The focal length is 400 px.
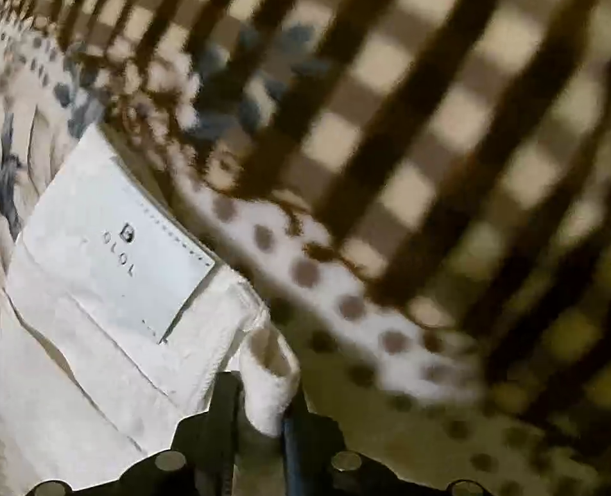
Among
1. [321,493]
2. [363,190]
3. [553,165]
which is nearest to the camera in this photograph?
[321,493]

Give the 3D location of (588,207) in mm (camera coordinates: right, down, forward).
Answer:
(89, -14, 99)

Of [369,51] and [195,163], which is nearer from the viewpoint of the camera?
[369,51]

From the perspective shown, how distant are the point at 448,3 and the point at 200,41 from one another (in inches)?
4.36

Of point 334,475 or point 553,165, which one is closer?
point 334,475

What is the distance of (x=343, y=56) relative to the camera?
0.431 feet

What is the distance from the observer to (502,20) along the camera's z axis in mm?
102

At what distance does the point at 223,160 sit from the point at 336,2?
0.08 m

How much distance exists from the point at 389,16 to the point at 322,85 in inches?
1.45

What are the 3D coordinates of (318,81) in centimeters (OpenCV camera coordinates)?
(0.6, -6.3, 13.8)

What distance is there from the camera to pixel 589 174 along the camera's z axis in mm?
97

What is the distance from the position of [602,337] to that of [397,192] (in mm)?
88

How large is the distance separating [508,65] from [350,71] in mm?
56

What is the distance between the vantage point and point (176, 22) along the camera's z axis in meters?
0.17

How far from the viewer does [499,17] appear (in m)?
0.10

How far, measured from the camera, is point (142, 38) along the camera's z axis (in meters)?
0.18

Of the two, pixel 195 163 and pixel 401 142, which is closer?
pixel 401 142

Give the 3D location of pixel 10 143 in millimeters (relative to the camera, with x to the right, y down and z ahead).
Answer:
(-283, -110, 294)

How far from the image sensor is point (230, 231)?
168 mm

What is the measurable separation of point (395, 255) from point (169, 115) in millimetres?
125

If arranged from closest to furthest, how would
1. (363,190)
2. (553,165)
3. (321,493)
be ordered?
(321,493)
(553,165)
(363,190)

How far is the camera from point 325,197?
14.5 centimetres

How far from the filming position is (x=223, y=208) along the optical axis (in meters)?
0.17
